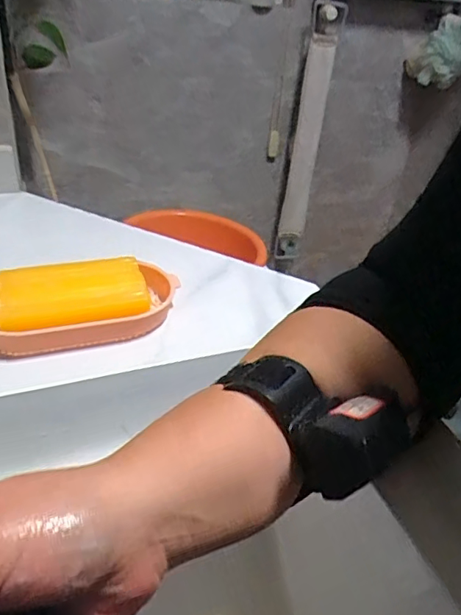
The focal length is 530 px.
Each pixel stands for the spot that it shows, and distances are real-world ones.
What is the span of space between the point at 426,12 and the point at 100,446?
1493 millimetres

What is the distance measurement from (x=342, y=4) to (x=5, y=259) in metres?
1.19

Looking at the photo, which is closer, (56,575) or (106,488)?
(56,575)

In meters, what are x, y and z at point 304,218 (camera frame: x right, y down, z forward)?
(0.237, -0.283, 1.684)

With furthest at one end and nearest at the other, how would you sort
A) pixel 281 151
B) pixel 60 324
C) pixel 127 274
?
1. pixel 281 151
2. pixel 127 274
3. pixel 60 324

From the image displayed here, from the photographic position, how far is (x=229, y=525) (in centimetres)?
23.8

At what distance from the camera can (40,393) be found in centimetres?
35.2

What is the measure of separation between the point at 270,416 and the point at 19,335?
0.20 meters

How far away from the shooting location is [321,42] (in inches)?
53.62

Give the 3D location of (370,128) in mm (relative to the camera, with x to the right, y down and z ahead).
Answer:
(445, -568, 1683)

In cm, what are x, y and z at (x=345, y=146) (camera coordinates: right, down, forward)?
(36.1, -50.3, 165.3)

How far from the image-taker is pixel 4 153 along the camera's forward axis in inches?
22.50

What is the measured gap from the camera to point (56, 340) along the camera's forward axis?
1.228ft

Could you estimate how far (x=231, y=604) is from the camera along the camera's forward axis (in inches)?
13.80

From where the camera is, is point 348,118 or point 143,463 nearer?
point 143,463

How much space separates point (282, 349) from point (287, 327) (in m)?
0.03

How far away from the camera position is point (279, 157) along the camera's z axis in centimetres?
158.0

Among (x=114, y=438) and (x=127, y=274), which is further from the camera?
(x=127, y=274)

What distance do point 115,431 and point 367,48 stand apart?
4.805ft

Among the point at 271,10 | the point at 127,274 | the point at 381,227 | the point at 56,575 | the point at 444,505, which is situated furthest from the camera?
the point at 381,227

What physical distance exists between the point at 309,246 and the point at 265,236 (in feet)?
0.55

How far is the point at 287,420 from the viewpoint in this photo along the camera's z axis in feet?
0.84

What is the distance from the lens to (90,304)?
1.274 feet
